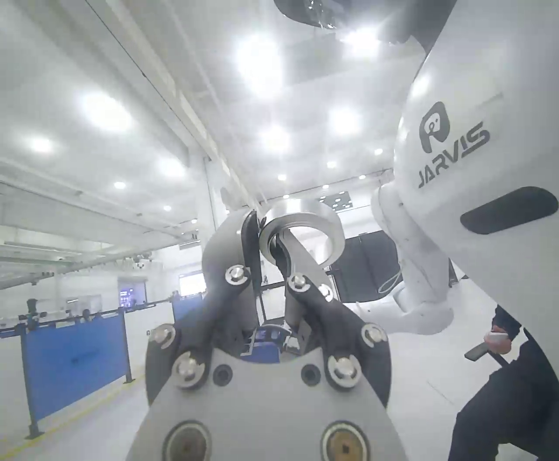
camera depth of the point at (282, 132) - 18.7 ft
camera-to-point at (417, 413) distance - 4.6 ft
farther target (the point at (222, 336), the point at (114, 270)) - the point at (114, 270)
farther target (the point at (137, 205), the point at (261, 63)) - the point at (137, 205)
